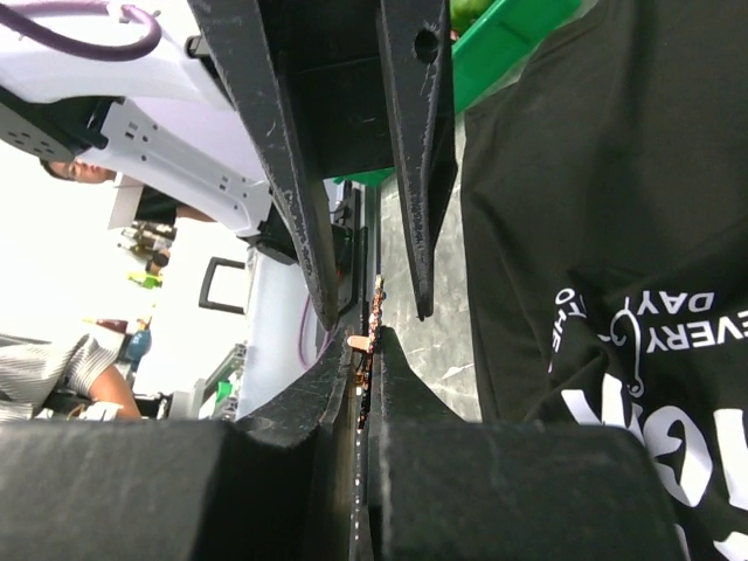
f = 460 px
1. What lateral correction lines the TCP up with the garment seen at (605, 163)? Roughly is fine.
Approximately 15 cm to the right.
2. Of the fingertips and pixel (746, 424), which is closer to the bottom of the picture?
Pixel (746, 424) is nearer the bottom of the picture than the fingertips.
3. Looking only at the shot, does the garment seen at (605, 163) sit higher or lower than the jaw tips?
The garment seen at (605, 163) is higher in the shot.
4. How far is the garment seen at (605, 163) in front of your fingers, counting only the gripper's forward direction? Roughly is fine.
Roughly 17 cm ahead of the tips.
